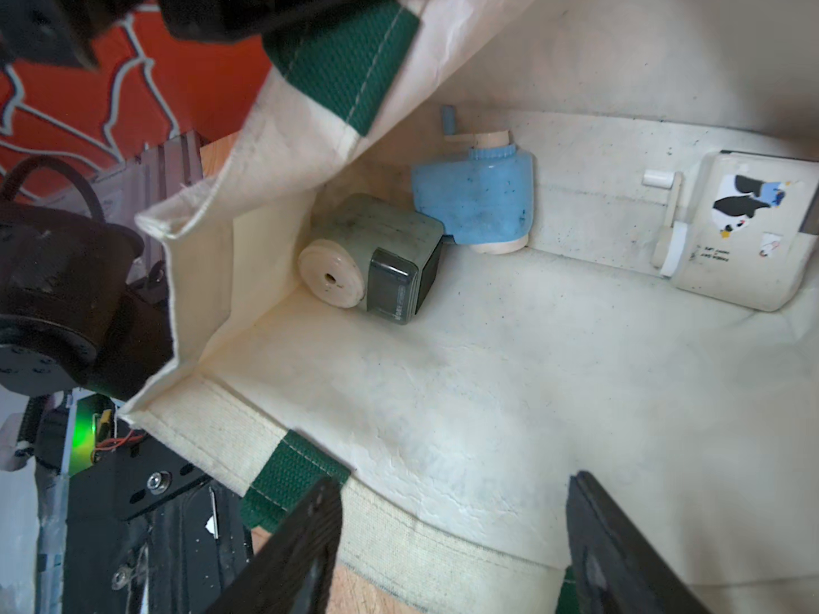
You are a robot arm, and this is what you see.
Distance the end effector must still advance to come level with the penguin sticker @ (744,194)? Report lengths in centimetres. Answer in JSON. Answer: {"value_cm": 14.1}
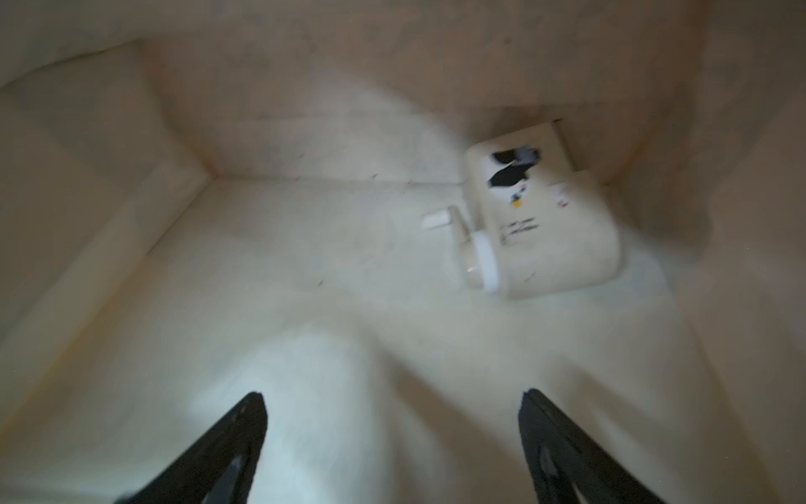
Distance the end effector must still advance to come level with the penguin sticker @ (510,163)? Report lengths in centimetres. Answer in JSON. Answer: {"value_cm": 10.9}
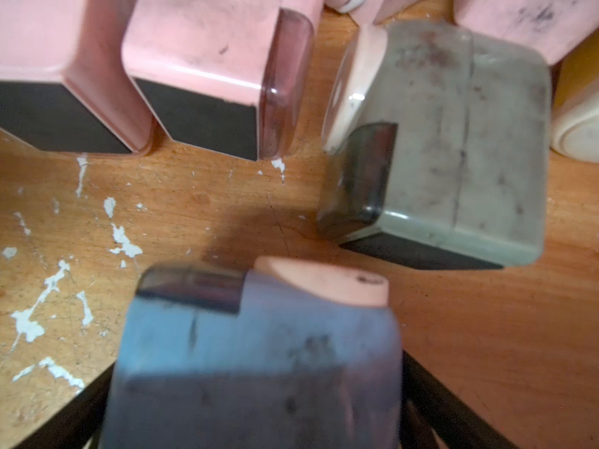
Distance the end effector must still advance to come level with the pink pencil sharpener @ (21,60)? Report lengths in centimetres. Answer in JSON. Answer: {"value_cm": 2.2}
